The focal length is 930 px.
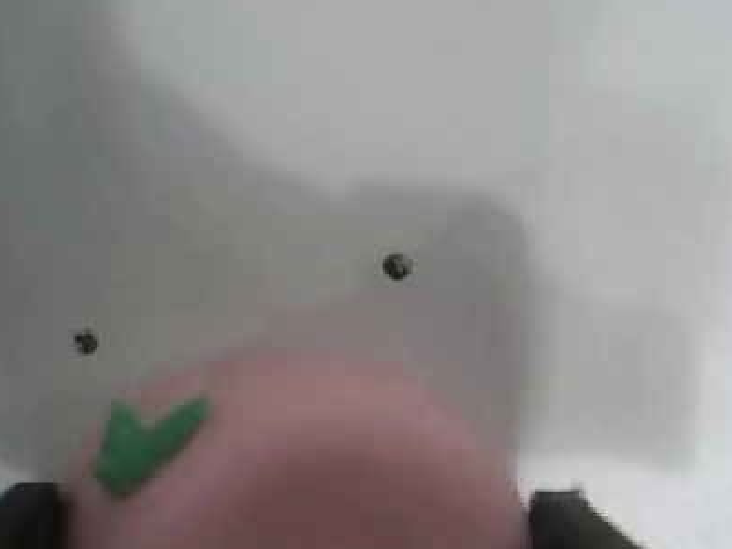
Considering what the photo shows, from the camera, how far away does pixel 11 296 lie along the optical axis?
0.444ft

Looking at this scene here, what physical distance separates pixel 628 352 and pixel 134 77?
0.268 feet

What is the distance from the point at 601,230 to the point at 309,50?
4.9cm

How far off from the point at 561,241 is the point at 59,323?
74 millimetres

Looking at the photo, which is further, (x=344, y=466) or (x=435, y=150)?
(x=435, y=150)

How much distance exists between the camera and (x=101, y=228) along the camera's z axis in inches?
5.31

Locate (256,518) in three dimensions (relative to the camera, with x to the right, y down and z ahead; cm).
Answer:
(-1.3, 2.8, 10.7)

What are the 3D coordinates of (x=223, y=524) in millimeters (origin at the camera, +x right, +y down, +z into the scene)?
(-16, 29, 107)

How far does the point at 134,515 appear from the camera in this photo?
108 mm

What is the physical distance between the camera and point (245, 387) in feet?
0.39

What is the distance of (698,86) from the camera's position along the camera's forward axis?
0.446 feet

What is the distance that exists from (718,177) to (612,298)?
0.02 m

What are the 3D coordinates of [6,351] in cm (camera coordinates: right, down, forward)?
(-5.4, 1.1, 13.6)

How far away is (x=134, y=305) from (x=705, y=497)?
8.9 centimetres

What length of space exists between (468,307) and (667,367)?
0.098 feet

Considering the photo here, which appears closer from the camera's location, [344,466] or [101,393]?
[344,466]

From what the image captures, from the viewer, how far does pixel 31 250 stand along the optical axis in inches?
5.31

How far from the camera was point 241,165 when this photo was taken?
135 mm

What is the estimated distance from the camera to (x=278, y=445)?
0.11 m

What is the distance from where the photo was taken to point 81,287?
136 millimetres
